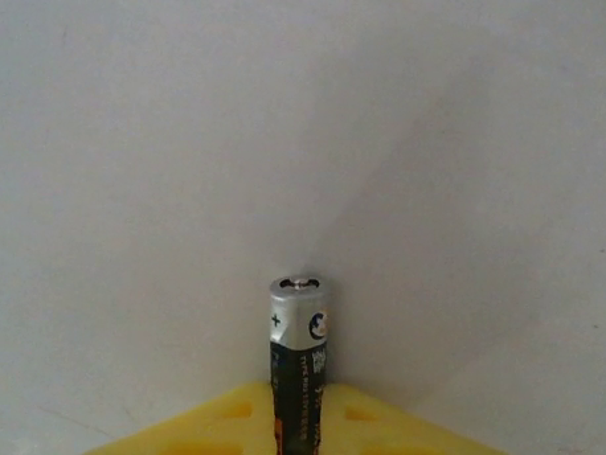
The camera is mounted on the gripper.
The range from the camera to point (158, 183) is 0.09 m.
Seen from the camera, point (514, 20) lies at a depth of 0.08 m.
Along the camera's viewing axis, point (363, 417) is 0.08 m out.
In camera coordinates, point (417, 83) has a depth of 0.08 m.
Point (421, 155) is at a depth of 0.08 m.
In the real scene, point (421, 155) and point (417, 83) are separated by 0.01 m, point to point.
